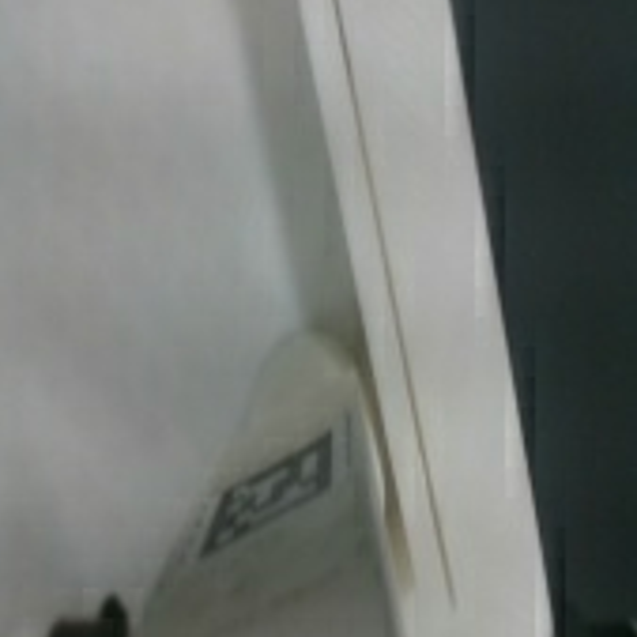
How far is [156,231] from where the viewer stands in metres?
0.150

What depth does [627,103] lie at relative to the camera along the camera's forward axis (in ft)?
0.494

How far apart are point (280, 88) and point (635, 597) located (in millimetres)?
127

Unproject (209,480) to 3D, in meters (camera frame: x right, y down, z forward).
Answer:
(-0.029, 0.025, 0.159)

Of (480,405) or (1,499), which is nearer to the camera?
(480,405)

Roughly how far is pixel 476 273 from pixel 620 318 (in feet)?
0.181

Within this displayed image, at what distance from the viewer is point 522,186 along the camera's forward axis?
0.153 m

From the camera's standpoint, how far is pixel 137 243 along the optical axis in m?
0.150

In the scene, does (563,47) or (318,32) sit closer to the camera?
(318,32)

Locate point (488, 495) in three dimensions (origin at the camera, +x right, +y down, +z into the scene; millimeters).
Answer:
(38, 22, 135)

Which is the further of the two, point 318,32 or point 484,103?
point 484,103

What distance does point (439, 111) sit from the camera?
0.122 metres

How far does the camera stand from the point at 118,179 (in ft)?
0.484

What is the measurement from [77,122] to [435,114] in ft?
0.282

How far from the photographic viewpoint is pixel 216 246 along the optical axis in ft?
0.494

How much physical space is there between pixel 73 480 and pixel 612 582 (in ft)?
0.492

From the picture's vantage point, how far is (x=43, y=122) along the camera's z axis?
0.476ft

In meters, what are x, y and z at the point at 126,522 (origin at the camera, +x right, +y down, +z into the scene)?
(-0.052, 0.031, 0.160)

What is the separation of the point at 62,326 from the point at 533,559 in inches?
4.72

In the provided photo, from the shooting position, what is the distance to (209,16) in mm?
143

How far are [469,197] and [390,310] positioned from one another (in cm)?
2.1
